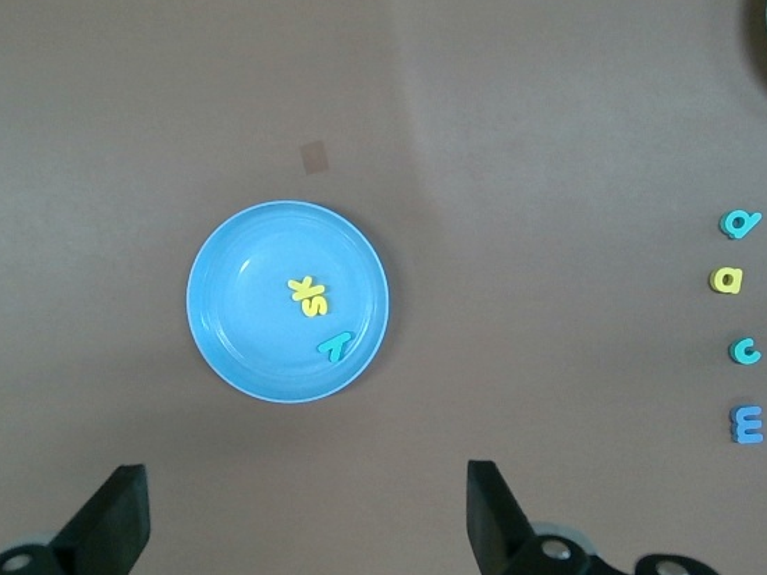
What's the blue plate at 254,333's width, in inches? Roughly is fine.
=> 8in
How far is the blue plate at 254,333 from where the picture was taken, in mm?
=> 548mm
